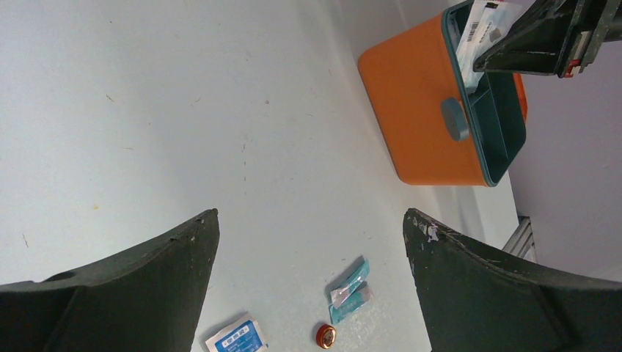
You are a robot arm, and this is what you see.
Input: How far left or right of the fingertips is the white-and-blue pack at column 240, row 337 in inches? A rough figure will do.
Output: 3 inches left.
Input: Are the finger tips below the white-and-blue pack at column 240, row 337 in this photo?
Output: No.
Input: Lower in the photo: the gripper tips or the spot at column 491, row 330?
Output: The spot at column 491, row 330.
